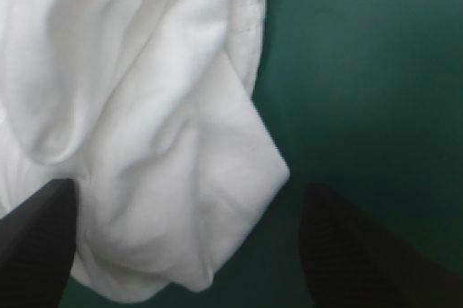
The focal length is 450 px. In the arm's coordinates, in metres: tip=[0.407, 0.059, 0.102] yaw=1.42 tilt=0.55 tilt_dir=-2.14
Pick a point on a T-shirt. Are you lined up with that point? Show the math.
T-shirt: at (122, 80)
Spot straight below the gripper: (201, 203)
Offset right in the picture ≈ -0.021 m
Offset up in the picture ≈ 0.035 m
Picture right, in the arm's axes = (cos(yaw), sin(yaw)) = (cos(1.42), sin(1.42)) = (0.150, 0.989)
Picture up, in the arm's axes = (-sin(yaw), cos(yaw)) = (-0.989, 0.150)
Move = offset right × picture right + offset up × picture up = -0.021 × (0.150, 0.989) + 0.035 × (-0.989, 0.150) = (-0.038, -0.016) m
New position = tip + move = (0.407, 0.059) + (-0.038, -0.016) = (0.369, 0.043) m
Distance to move = √((-0.038)² + (-0.016)²) = 0.041 m
Lined up (within 0.02 m)? 0.041 ≥ 0.02, so no
